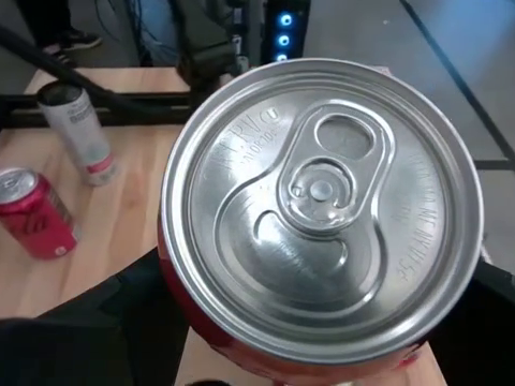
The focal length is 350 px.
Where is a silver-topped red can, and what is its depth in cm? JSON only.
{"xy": [320, 224], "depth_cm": 6.2}
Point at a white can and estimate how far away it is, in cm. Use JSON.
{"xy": [65, 105], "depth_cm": 43.1}
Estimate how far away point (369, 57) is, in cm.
257.3
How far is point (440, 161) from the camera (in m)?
0.069
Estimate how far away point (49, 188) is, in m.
0.412
